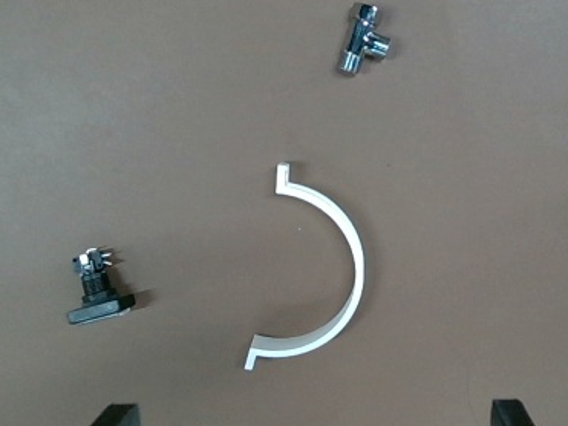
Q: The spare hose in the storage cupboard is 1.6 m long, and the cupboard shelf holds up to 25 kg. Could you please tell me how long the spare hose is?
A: 1.6 m
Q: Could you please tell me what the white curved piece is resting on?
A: The white curved piece is resting on a plain brown surface.
Q: How far from point (395, 11) is the small metal fitting at (363, 39) in centimeters? Return JSON.
A: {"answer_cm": 3.8}
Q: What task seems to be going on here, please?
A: The gripper seems to be getting ready to pick up one of the loose parts laid out below it.
Q: i need the depth for point (224, 135)
Report lengths in centimeters. Return JSON.
A: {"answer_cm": 54.1}
Q: distance from camera to point (395, 11) in centimeters? Return JSON.
A: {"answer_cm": 49.8}
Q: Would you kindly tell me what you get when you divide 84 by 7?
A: 12
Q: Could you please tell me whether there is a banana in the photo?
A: No, there is no banana in the photo.
Q: How far does the camera sit from the small metal fitting at (363, 39) in centimeters? Return JSON.
A: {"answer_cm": 49.6}
